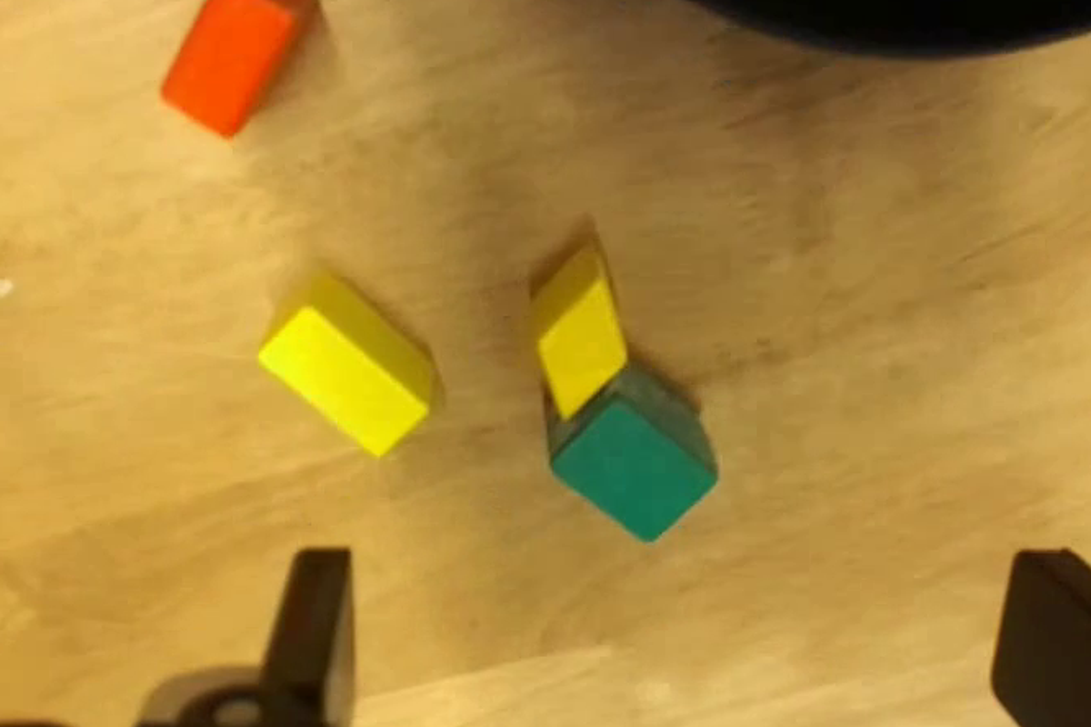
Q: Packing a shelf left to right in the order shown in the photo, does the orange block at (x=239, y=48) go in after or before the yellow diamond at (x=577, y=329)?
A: before
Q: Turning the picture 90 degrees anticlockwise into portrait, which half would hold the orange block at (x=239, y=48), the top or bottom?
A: bottom
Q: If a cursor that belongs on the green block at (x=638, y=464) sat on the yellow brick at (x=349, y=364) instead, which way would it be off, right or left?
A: left
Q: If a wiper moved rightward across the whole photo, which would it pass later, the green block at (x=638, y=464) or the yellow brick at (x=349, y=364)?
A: the green block
